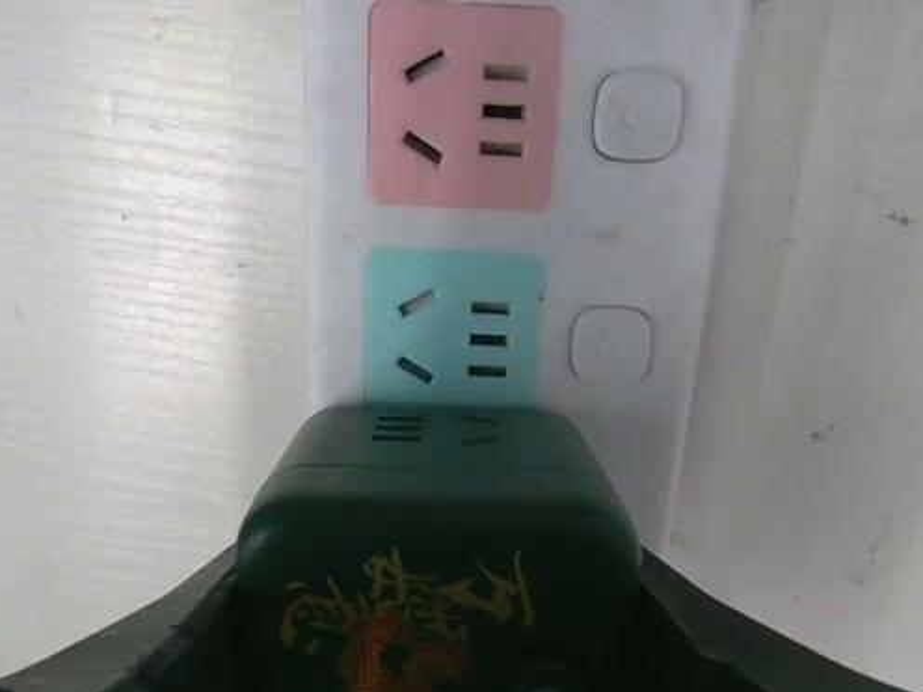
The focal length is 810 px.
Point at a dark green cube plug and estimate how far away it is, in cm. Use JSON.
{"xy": [438, 540], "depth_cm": 10.7}
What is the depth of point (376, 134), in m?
0.14
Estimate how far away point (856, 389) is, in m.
0.19
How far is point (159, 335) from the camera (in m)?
0.19
